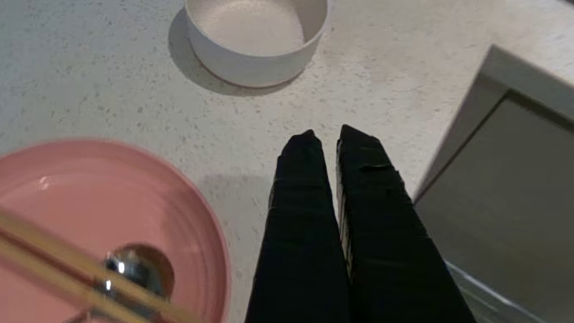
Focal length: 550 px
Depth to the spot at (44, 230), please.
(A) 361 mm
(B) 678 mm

(A) 361 mm

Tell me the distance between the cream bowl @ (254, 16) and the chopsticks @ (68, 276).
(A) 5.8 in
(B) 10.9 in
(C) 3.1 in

(B) 10.9 in

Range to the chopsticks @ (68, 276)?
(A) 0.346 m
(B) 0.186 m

(A) 0.346 m

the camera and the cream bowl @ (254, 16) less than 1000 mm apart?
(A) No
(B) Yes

(B) Yes

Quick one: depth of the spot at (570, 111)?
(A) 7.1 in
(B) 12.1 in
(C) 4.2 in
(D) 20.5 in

(D) 20.5 in

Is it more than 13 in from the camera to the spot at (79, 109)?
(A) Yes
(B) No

(A) Yes

